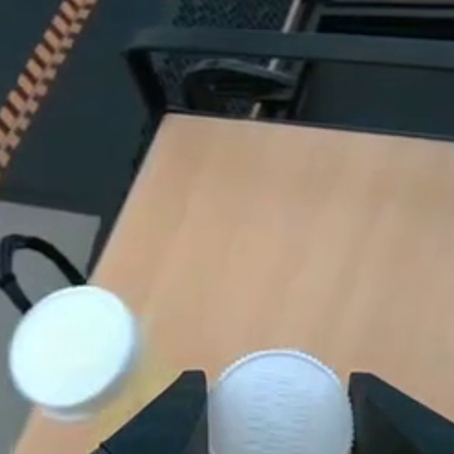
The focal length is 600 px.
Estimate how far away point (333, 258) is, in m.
0.183
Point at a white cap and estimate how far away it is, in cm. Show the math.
Location: (74, 342)
Edge pixels: (29, 397), (119, 298)
Size in the image = sqrt((119 - 29)^2 + (397 - 298)^2) = 134 px
Real size: about 2.6 cm
Depth = focal length * real size / size in the image = 600 * 2.6 / 134 = 11.6 cm
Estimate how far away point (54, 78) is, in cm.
173.1
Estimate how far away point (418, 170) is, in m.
0.190
